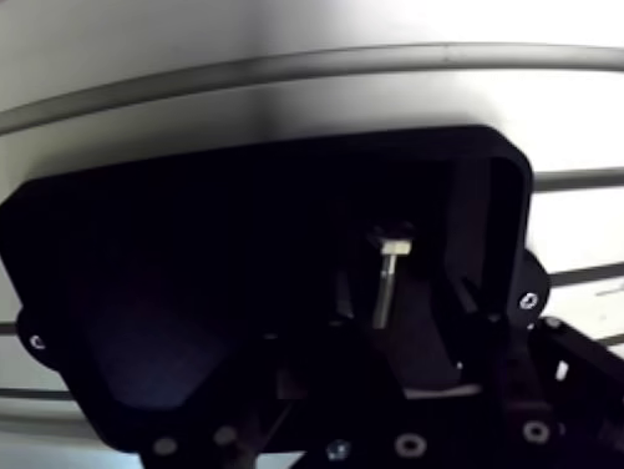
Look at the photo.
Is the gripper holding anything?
It's too dark around the gripper to tell for sure, but it doesn't appear to be gripping anything.

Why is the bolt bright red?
The bolt isn't red; it is a shiny silvery metal colour.

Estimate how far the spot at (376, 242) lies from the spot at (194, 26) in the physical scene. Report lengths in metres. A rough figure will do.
Approximately 0.09 m.

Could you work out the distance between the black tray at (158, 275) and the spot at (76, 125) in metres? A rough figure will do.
Approximately 0.06 m.

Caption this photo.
A wrist camera's dim view of a metal bolt in a dark tray against a pale, lined background.

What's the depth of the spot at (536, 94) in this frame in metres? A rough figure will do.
Approximately 0.15 m.

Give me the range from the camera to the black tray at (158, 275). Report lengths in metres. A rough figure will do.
Approximately 0.17 m.

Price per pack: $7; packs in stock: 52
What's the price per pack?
Each pack costs $7.

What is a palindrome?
A palindrome is a word or phrase that reads the same forwards and backwards.

